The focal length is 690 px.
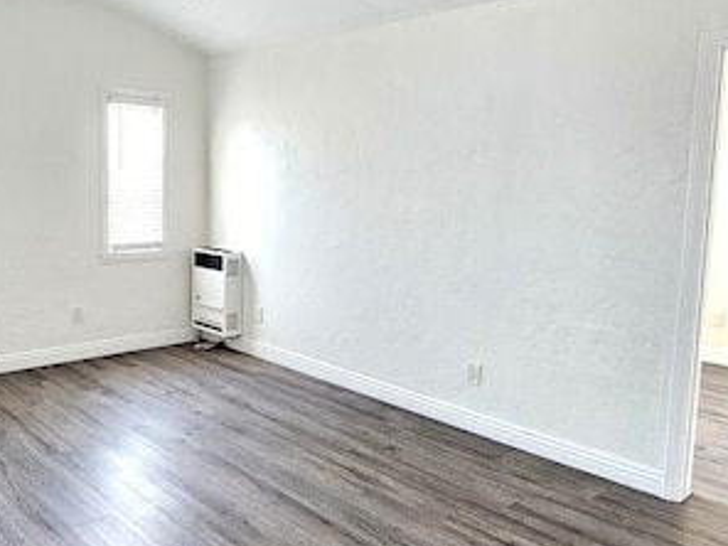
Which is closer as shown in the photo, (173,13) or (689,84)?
(689,84)

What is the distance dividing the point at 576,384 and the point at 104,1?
4.31 metres

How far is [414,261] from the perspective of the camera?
4641mm

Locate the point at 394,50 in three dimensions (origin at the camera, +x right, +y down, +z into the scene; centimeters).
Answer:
(17, -148, 459)

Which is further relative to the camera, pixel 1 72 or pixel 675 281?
pixel 1 72

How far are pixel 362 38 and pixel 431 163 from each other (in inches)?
41.8

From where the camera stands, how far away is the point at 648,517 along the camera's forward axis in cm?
348

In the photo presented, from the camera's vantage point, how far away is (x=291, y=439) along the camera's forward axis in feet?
13.4

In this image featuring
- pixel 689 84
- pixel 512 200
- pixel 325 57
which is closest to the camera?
pixel 689 84

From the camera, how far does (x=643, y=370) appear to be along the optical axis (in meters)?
3.74

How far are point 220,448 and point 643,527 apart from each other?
83.6 inches

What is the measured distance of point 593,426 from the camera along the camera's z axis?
392cm

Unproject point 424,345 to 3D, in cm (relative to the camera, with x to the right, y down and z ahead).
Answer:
(36, 47, 464)

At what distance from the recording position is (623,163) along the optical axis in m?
3.71

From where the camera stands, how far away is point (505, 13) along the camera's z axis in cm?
405

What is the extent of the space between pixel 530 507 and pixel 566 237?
4.67 ft

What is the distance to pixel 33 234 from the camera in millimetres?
5002

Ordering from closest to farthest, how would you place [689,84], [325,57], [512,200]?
[689,84], [512,200], [325,57]

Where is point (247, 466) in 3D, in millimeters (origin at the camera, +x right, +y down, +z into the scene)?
(-648, 1032, 3681)

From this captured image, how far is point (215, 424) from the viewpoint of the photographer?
13.9ft

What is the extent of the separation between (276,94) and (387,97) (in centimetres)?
115

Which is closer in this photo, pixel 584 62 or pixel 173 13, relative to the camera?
pixel 584 62

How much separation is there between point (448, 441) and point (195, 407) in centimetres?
164
